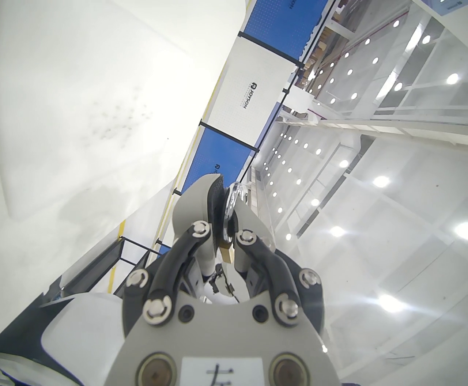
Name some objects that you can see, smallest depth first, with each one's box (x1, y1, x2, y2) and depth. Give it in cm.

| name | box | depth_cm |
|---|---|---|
| blue partition panel | [244, 0, 327, 59] | 236.6 |
| blue partition panel | [181, 128, 250, 193] | 332.5 |
| ceiling light | [378, 295, 405, 313] | 488.1 |
| ceiling light | [373, 176, 390, 188] | 633.6 |
| ceiling light | [330, 226, 345, 237] | 723.9 |

